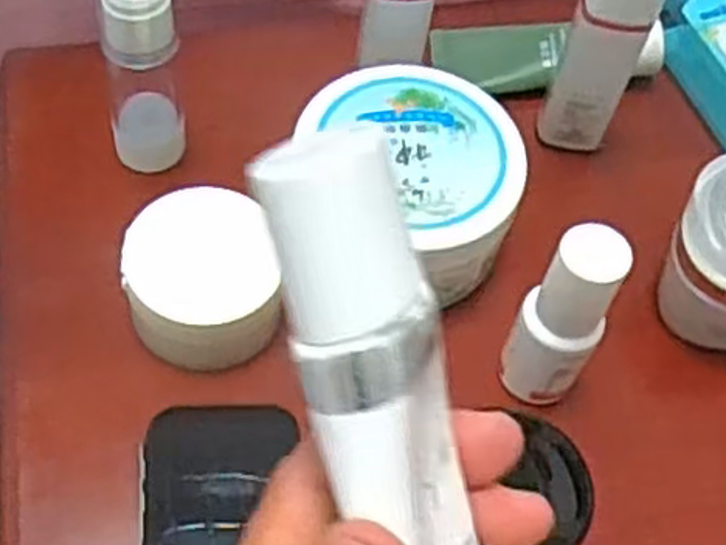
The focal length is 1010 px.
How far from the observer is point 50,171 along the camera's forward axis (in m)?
0.455

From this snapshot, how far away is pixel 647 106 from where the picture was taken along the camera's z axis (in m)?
0.524

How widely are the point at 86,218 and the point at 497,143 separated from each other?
0.602ft

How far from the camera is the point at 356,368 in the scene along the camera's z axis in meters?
0.218

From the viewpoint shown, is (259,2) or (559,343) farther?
(259,2)

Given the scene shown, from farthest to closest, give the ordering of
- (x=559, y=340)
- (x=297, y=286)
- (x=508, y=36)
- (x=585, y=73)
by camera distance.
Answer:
(x=508, y=36), (x=585, y=73), (x=559, y=340), (x=297, y=286)

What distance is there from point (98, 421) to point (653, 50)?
1.060 feet

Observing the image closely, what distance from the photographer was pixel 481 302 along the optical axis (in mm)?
458

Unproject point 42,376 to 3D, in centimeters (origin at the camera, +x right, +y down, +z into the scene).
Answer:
(-13.1, 4.2, 40.1)

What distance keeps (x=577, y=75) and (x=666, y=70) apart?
8.2 cm

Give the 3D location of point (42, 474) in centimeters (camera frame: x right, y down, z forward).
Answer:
(-12.4, 7.8, 38.1)

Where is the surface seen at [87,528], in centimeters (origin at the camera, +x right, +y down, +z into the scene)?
(-10.5, 9.8, 37.7)

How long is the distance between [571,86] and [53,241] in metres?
0.245

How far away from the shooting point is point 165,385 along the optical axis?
0.412 metres

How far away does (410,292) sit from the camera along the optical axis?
0.736 feet

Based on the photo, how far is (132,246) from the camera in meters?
0.403

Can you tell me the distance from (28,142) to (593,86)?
0.260m

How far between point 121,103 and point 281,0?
0.159 metres

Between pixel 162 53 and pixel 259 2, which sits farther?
pixel 259 2

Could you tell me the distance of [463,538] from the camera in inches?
10.46

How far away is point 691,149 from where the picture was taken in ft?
1.672

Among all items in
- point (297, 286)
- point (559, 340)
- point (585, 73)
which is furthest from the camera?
point (585, 73)

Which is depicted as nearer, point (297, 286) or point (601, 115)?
point (297, 286)
